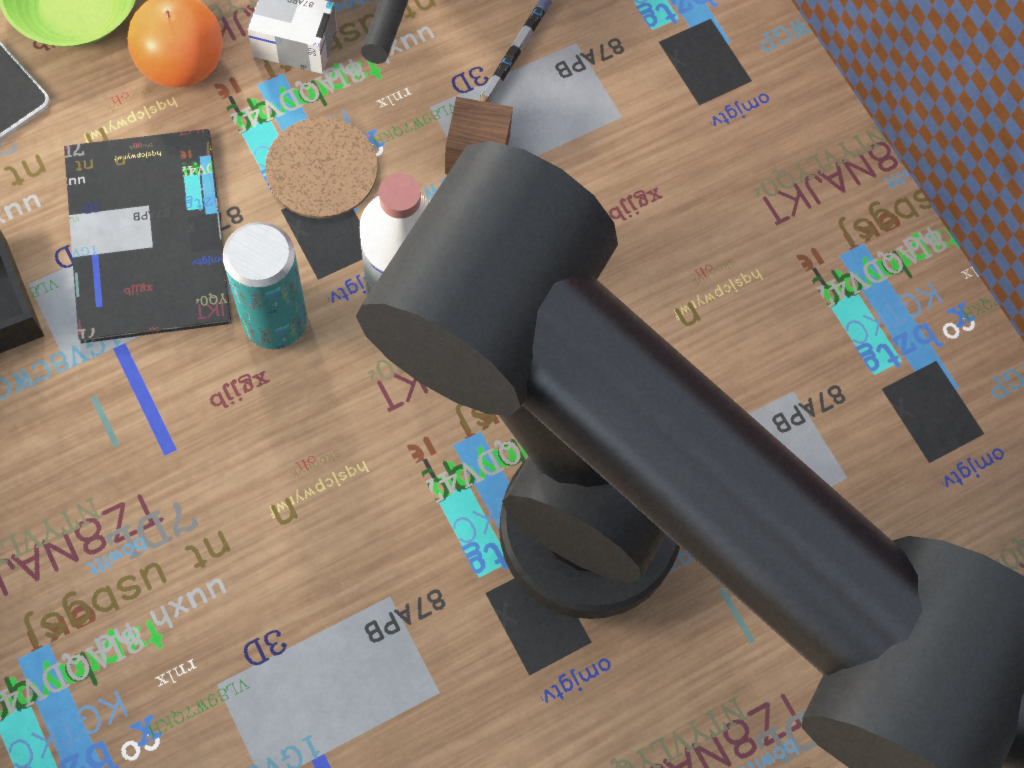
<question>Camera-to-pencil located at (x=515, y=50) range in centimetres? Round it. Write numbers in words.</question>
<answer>one hundred thirty-six centimetres</answer>
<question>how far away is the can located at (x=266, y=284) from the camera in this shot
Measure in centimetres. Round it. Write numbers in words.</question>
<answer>one hundred fourteen centimetres</answer>
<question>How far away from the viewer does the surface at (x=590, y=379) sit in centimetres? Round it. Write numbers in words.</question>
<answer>eighty-five centimetres</answer>
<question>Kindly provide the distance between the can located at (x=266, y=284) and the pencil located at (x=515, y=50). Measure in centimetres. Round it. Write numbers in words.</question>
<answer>thirty-six centimetres</answer>
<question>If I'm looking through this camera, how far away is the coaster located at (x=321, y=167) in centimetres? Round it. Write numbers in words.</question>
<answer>one hundred thirty-two centimetres</answer>
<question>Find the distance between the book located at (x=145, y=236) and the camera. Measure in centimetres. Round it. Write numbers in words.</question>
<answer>one hundred twenty-eight centimetres</answer>
